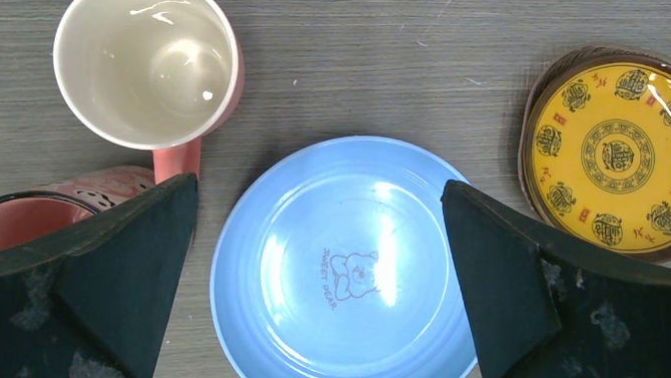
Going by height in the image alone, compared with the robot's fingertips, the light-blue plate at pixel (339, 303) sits lower.
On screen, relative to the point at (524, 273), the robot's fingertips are higher.
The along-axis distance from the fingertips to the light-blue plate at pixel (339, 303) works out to 1 in.
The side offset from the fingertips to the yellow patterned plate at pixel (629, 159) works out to 9 in to the right.
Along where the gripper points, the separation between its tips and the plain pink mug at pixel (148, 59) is 5 in.
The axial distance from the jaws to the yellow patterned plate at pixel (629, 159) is 4 in.
